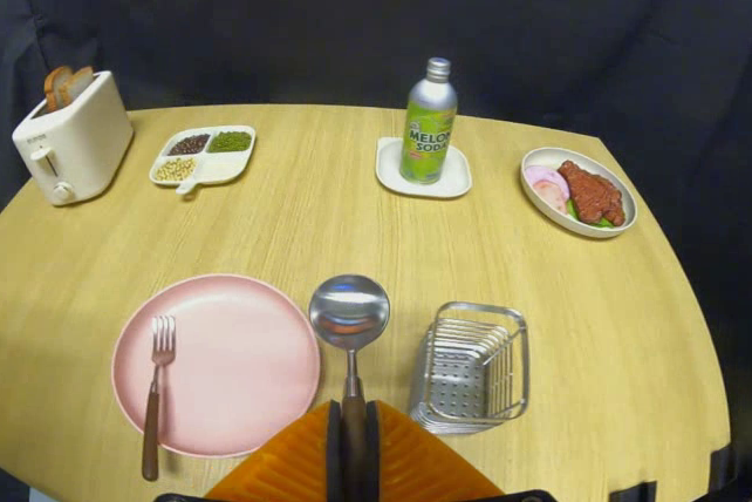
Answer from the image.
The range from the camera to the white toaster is 0.418 meters.
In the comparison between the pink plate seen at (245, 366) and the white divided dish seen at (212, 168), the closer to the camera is the pink plate.
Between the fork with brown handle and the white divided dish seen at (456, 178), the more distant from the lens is the white divided dish.
